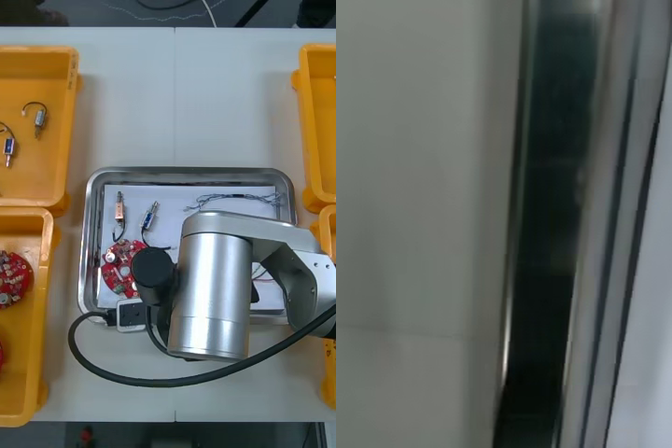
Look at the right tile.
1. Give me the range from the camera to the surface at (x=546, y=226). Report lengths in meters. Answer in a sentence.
The surface at (x=546, y=226) has a depth from the camera of 0.074 m.
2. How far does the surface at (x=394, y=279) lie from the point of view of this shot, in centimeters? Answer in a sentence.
Measured from the camera, the surface at (x=394, y=279) is 11.6 cm away.
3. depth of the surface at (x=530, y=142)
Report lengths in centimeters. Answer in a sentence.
Looking through the camera, the surface at (x=530, y=142) is about 7.1 cm away.
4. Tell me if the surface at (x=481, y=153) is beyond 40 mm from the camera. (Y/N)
Y.
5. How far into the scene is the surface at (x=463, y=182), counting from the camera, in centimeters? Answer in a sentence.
The camera sees the surface at (x=463, y=182) at a depth of 10.8 cm.
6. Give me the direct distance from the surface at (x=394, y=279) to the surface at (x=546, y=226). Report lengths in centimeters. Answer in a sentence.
From the surface at (x=394, y=279) to the surface at (x=546, y=226) it is 5.2 cm.
